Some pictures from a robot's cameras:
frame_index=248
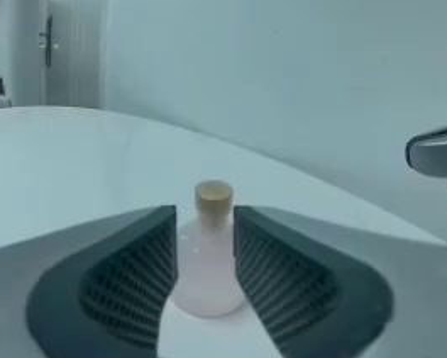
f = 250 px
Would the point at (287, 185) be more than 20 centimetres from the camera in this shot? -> Yes.
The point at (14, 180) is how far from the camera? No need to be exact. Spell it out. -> Thirty-three centimetres.
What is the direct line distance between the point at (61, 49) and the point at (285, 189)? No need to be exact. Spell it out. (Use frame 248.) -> One hundred thirty-four centimetres.
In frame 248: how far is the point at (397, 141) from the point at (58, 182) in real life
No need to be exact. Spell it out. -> Fifty-two centimetres.
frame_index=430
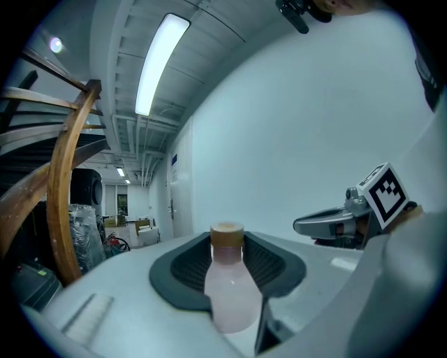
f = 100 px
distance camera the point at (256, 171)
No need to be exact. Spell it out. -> Fifty-one centimetres.
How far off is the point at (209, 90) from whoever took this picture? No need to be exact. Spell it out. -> Eighty-seven centimetres.
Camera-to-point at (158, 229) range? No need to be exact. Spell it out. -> Two hundred eighty-eight centimetres.
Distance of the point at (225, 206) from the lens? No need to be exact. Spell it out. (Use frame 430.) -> Sixty-six centimetres.
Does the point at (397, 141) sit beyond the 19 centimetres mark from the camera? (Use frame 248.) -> Yes.
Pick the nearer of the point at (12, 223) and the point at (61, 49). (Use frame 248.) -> The point at (12, 223).
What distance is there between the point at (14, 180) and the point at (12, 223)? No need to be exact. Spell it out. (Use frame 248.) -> Eleven centimetres.
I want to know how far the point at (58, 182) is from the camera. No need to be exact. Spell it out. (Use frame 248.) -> Thirty-six centimetres.
